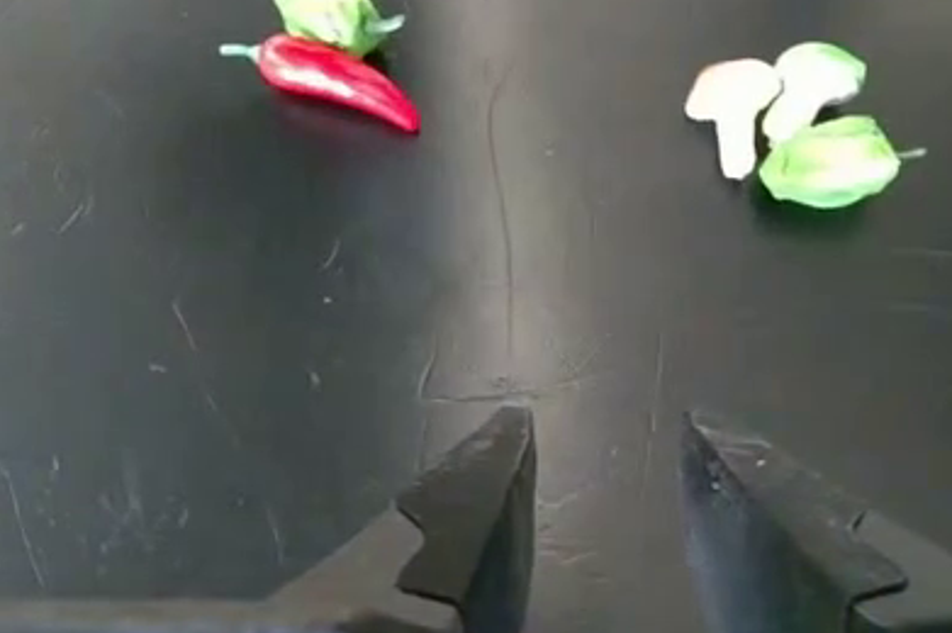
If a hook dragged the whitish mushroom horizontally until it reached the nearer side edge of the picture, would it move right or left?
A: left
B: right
B
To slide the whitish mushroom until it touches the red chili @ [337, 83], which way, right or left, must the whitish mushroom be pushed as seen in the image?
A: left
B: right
A
